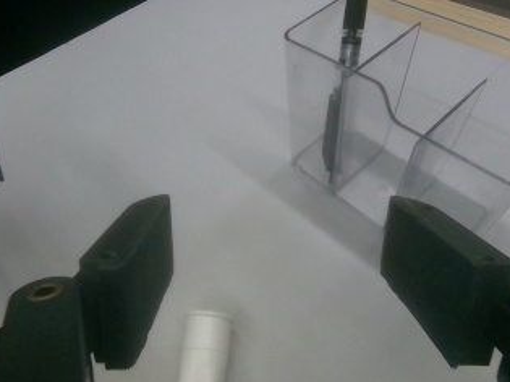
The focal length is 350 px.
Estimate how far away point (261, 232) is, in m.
0.233
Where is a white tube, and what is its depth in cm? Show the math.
Position in the image: (206, 334)
Endpoints: (183, 348), (228, 353)
Size in the image = sqrt((228 - 183)^2 + (353 - 348)^2) = 45 px
Real size: about 2.3 cm
Depth = focal length * real size / size in the image = 350 * 2.3 / 45 = 17.9 cm
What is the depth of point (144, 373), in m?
0.191
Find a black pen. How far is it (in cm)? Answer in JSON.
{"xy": [352, 21], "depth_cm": 19.6}
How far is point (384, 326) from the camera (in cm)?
19.1
